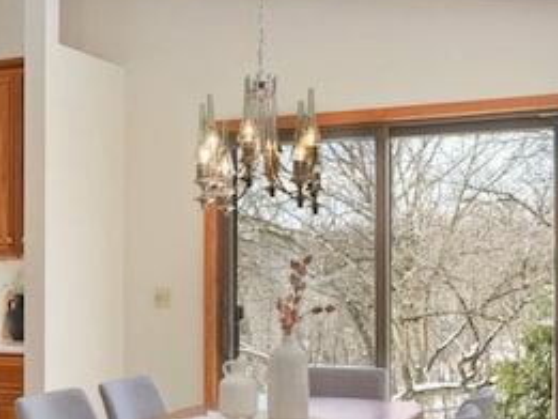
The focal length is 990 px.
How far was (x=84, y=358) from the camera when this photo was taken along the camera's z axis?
5.09 metres

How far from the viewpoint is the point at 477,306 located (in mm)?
5036

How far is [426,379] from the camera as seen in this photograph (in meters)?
5.11

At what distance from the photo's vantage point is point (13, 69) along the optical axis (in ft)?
17.2

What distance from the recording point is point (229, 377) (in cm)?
347

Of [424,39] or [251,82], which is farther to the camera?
[424,39]

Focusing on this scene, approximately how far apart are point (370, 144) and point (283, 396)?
210 centimetres

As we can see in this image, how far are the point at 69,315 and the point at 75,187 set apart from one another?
26.0 inches

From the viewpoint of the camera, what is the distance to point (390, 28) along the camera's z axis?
5.19 meters

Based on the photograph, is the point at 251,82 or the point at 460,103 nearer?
the point at 251,82

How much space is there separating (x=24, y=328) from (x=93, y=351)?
43 cm

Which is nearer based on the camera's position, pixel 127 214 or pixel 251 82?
pixel 251 82

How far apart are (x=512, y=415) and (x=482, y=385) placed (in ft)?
0.71

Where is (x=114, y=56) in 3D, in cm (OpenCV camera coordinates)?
(-94, -86, 565)

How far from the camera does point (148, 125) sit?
5579mm

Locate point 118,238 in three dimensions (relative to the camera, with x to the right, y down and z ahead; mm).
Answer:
(-900, 163, 5510)

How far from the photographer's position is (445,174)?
5.13 m

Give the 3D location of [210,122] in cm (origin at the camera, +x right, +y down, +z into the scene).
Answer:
(-25, -31, 358)

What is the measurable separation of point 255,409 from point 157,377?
6.85 ft

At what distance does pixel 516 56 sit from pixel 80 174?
226 centimetres

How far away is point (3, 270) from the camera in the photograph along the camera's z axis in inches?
227
